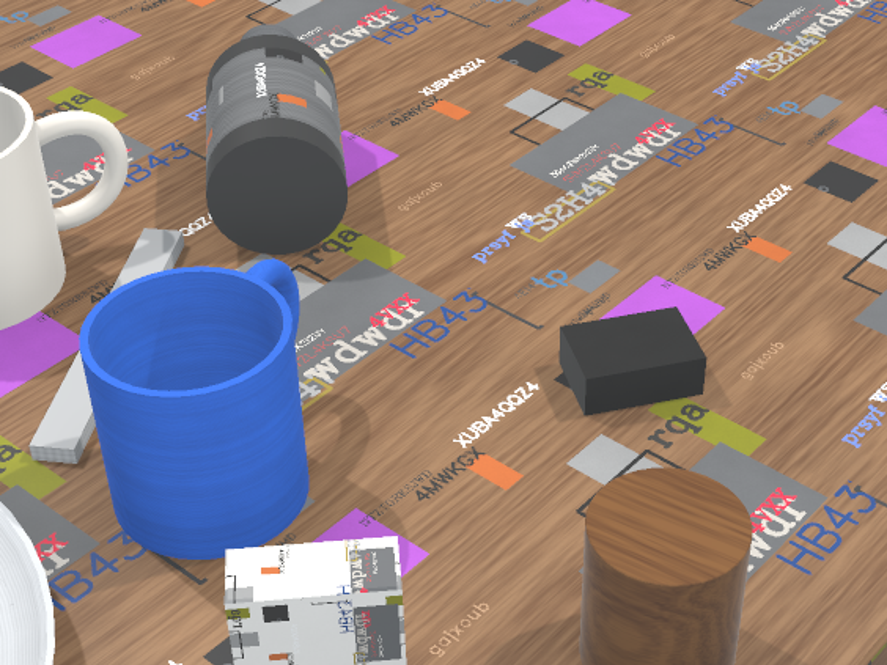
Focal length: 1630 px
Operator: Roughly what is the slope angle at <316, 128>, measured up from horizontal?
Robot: 40°.
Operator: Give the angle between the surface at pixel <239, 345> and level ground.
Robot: 90°.
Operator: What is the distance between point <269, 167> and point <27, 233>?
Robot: 0.103 meters.
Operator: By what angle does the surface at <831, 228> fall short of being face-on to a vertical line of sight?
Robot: 0°.
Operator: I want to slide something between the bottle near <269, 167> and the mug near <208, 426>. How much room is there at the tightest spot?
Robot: 0.082 meters.
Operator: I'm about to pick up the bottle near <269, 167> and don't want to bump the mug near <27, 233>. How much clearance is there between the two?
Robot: 0.033 meters.
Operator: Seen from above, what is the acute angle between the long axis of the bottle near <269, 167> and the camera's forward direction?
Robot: 5°.
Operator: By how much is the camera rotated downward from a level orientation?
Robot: 38°.
